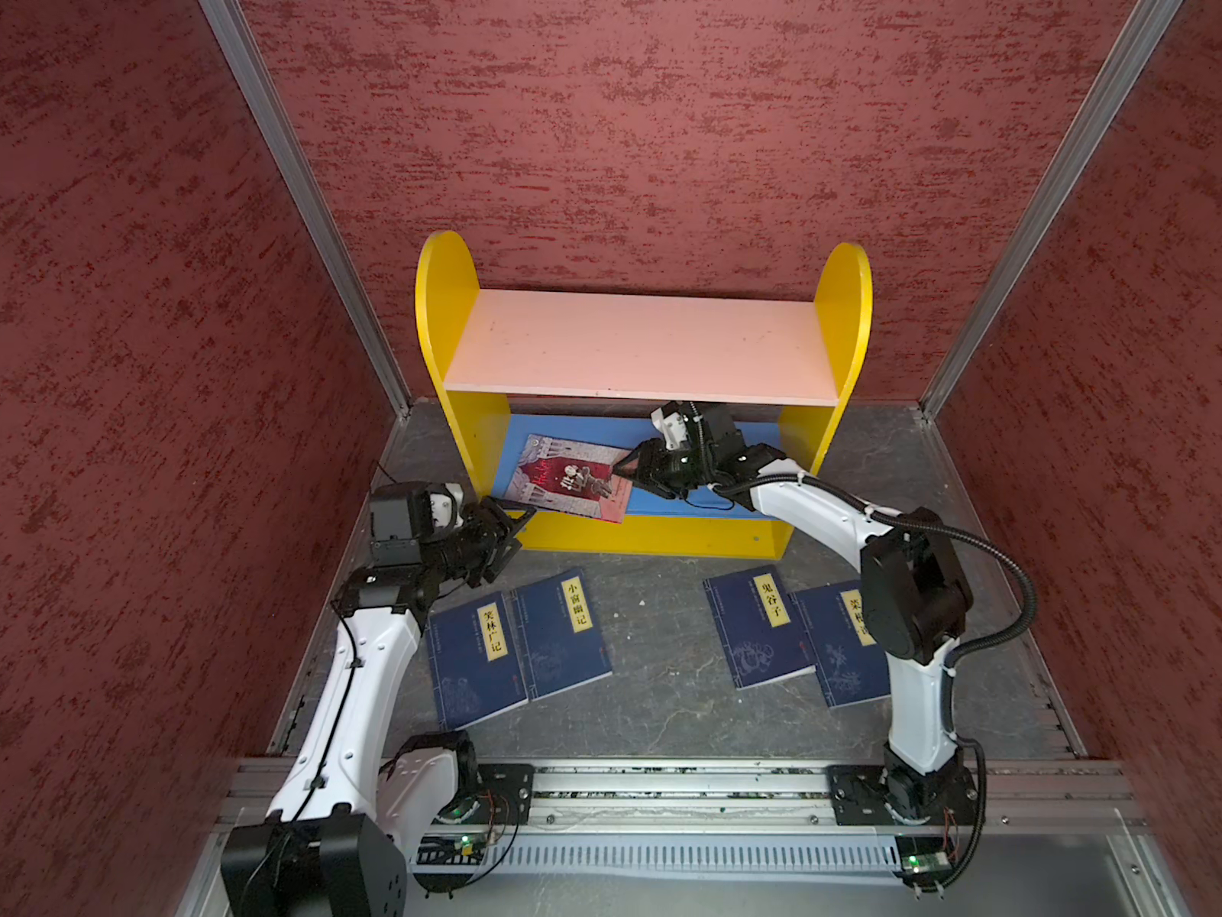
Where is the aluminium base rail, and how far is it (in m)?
(572, 792), 0.767 m
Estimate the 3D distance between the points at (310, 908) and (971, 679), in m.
0.89
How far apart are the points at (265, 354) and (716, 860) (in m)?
0.95
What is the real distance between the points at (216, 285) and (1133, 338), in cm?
124.2
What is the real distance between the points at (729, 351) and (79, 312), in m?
0.70
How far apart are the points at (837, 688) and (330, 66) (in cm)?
116.1
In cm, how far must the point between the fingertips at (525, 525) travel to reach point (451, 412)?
19.1
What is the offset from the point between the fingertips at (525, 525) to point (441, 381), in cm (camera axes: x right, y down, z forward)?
-7.9, -19.1, -11.3
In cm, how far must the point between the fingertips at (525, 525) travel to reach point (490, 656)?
23.7
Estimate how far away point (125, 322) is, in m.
0.60
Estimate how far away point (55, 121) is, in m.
0.53
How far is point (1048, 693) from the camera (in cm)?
89.0
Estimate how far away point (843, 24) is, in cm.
72.6
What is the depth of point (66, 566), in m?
0.54
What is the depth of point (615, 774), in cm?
78.5
